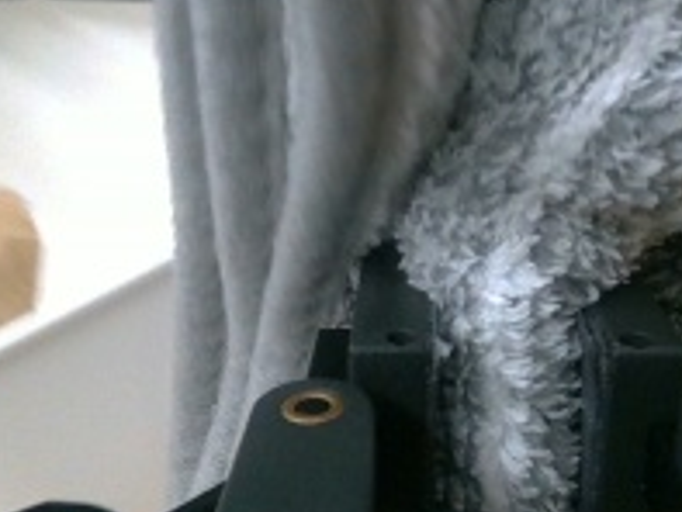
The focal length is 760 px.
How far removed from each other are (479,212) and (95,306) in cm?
6.8

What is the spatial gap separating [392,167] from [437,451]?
33 millimetres

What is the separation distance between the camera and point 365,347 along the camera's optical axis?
0.251 feet

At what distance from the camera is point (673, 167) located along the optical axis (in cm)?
7.3

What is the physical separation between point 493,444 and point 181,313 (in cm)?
5.6

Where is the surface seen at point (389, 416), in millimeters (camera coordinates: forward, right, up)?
(77, 5, -16)

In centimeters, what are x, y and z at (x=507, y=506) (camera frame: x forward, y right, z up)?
(7.9, 1.8, -2.7)

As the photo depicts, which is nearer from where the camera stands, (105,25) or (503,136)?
(503,136)

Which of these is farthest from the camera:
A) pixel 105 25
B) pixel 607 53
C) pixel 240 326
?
pixel 105 25

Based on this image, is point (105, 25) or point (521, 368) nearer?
point (521, 368)

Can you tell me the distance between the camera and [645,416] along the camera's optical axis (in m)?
0.073

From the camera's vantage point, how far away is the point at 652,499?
0.074 metres

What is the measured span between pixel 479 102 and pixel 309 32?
20mm

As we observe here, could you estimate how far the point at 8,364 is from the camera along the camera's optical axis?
0.402ft

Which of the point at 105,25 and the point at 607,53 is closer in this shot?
the point at 607,53

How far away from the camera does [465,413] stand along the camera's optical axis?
3.24 inches

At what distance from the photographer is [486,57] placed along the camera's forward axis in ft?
0.274

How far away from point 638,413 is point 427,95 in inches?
1.59

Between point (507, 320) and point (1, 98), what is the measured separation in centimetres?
25.6

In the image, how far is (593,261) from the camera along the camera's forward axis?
0.078 metres

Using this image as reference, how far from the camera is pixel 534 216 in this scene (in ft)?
0.255

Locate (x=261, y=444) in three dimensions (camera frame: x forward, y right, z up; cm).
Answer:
(6.7, -0.7, -1.7)

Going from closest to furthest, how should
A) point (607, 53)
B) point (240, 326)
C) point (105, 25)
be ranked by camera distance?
point (607, 53), point (240, 326), point (105, 25)
